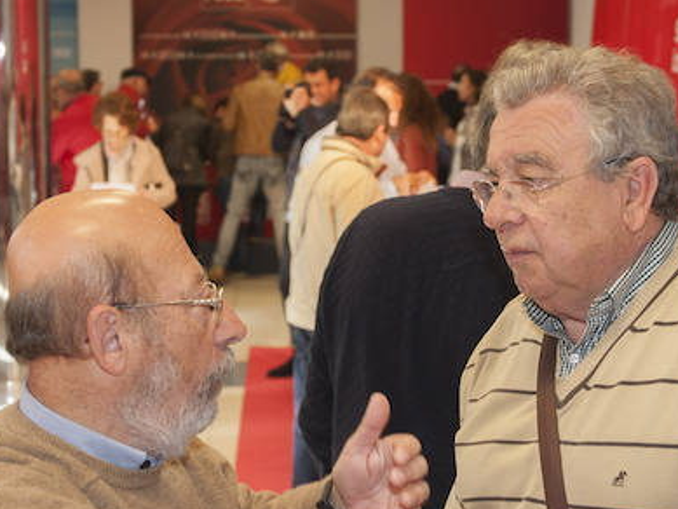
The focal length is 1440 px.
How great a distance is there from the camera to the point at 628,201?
184 cm

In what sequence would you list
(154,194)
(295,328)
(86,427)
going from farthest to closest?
(154,194) > (295,328) > (86,427)

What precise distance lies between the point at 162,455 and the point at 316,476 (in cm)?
249

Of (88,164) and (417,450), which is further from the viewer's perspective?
(88,164)

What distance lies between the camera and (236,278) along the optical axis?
13323mm

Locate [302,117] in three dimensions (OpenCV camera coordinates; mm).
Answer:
(-204, -746, 7913)

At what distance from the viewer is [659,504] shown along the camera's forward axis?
67.5 inches

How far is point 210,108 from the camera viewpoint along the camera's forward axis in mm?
15608

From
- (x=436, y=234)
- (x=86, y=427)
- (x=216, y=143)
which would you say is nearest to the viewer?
(x=86, y=427)

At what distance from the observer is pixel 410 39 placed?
1586 cm

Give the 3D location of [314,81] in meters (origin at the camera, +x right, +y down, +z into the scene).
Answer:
(-0.14, -0.97, 8.15)

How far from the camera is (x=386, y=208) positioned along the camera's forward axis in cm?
274

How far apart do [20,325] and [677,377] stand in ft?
2.50

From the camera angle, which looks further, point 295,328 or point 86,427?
point 295,328

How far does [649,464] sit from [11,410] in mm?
747

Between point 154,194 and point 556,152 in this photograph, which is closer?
point 556,152

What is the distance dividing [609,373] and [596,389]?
0.02 metres

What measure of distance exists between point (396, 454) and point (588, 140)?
0.45m

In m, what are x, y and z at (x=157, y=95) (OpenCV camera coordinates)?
(-1.98, -1.74, 15.66)

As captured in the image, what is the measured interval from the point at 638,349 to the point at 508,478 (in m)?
0.24

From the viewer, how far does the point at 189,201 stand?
1318cm

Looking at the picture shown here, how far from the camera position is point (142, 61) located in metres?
15.7

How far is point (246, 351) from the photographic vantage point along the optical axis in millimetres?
9467
